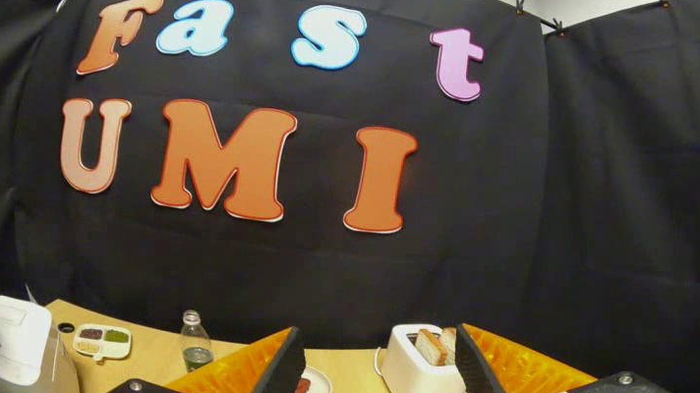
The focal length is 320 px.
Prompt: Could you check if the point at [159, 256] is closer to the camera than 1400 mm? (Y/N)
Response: Y

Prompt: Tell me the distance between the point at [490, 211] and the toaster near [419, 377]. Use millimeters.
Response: About 593 mm.

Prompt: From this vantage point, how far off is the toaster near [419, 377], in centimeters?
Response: Close to 44.8 cm.

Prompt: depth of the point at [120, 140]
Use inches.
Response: About 26.3 in from the camera.

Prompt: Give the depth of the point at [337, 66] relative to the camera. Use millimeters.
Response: Approximately 758 mm.

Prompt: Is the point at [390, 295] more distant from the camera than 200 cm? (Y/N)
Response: N

